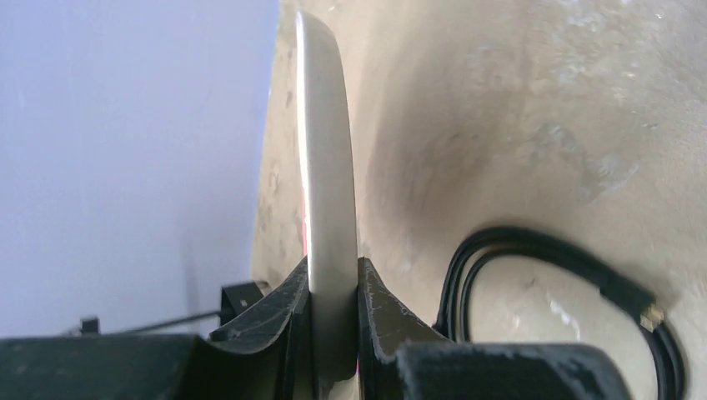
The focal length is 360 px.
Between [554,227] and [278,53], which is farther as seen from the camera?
[278,53]

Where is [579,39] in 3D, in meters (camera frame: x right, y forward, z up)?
(0.122, 0.196, 0.089)

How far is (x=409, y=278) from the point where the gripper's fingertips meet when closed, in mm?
184

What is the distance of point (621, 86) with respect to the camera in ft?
0.598

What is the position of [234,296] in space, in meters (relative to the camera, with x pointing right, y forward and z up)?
(-0.188, 0.548, -0.145)

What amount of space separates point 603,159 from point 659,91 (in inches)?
1.53

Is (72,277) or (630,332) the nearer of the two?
(630,332)

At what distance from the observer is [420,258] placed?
30.7 cm

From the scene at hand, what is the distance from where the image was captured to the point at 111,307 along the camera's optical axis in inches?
22.76

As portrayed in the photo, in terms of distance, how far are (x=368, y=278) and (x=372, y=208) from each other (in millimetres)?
247

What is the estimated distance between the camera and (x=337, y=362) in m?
0.106

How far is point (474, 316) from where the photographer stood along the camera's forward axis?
0.873 feet

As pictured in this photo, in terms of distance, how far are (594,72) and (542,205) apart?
7.9 centimetres

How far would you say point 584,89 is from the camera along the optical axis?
19.6 centimetres

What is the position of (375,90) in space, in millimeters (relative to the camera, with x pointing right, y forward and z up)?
(17, 339, 105)

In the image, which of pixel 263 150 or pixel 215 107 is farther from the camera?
pixel 263 150

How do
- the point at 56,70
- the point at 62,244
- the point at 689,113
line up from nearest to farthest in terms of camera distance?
the point at 689,113 → the point at 56,70 → the point at 62,244

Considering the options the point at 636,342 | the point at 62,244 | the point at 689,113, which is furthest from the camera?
the point at 62,244

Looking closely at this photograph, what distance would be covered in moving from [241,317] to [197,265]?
1.976ft

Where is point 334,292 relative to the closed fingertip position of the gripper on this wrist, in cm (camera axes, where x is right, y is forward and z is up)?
(0.0, -4.1, -0.2)

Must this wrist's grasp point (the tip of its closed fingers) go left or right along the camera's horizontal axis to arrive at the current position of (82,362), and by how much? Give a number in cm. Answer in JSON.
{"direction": "left", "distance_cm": 1.7}

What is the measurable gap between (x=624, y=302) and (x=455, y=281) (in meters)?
0.113

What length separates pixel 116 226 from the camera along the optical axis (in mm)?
524

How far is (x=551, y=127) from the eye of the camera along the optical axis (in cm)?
21.1

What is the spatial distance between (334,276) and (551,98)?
179mm

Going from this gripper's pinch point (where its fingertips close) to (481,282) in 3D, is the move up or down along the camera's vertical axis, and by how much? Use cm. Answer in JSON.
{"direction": "down", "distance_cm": 3.4}

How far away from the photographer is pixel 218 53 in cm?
48.8
